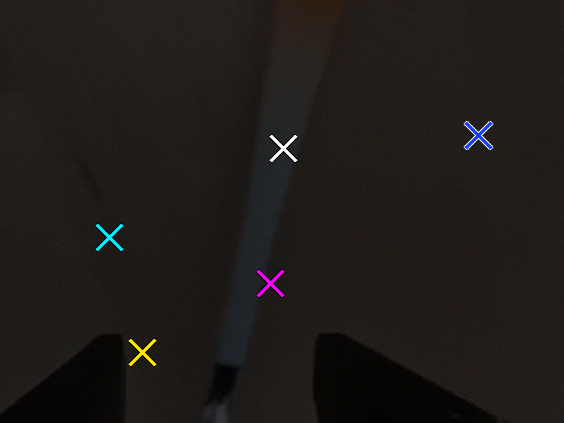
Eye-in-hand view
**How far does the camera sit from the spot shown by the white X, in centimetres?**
12.7 cm

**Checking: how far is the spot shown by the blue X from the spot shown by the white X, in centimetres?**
3.4 cm

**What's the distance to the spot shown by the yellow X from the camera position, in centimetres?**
12.9 cm

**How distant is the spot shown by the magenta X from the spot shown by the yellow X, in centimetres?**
2.7 cm

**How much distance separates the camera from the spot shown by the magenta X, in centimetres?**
13.0 cm

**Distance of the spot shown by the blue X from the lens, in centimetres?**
13.1 cm

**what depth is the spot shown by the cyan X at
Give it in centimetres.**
12.6 cm

